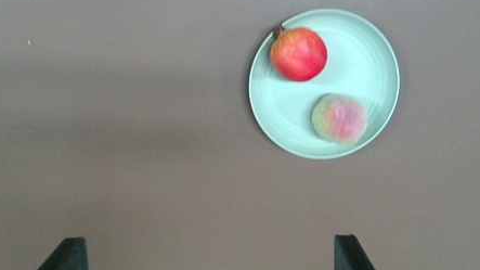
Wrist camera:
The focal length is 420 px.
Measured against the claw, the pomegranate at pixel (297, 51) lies right.
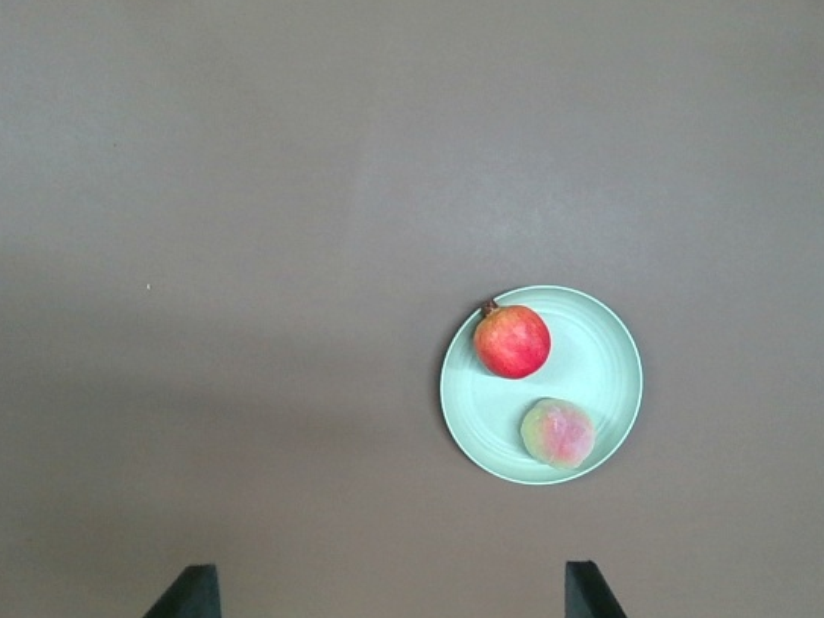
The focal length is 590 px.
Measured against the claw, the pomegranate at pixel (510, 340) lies right.
